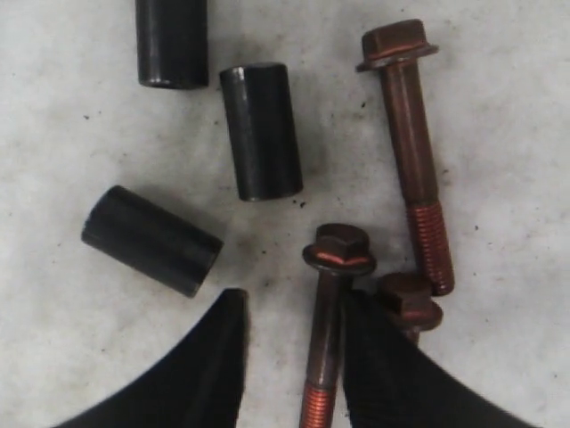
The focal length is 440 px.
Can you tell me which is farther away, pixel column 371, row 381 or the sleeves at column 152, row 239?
Looks like the sleeves at column 152, row 239.
